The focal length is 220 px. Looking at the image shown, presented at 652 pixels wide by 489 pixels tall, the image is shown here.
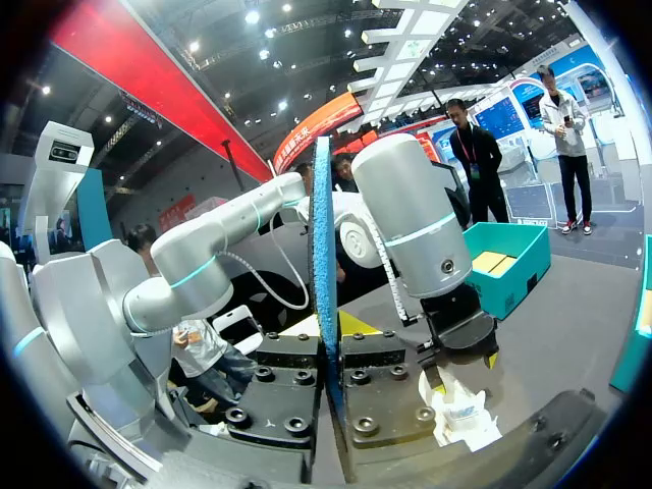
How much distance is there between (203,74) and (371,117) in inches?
202.86

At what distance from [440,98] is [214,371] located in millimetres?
8811

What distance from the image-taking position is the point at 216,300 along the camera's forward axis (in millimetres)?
366

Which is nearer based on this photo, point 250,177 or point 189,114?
point 189,114

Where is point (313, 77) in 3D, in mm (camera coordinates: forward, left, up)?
(4796, 477, 4309)

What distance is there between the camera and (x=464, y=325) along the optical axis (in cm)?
20.4

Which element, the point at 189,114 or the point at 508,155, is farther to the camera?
the point at 508,155

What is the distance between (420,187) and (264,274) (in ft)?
8.676

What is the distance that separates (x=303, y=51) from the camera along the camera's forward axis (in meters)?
3.828

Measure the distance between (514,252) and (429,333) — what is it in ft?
1.499

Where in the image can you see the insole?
(324, 286)

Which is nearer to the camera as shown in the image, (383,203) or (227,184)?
(383,203)

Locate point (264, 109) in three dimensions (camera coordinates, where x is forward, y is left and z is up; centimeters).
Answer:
(522.1, 188.9, 357.1)

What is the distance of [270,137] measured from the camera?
5951 mm

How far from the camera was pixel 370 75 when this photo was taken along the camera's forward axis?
5273mm

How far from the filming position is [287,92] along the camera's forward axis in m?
4.972

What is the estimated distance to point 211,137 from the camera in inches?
193.79

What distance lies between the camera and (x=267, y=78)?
14.060 ft
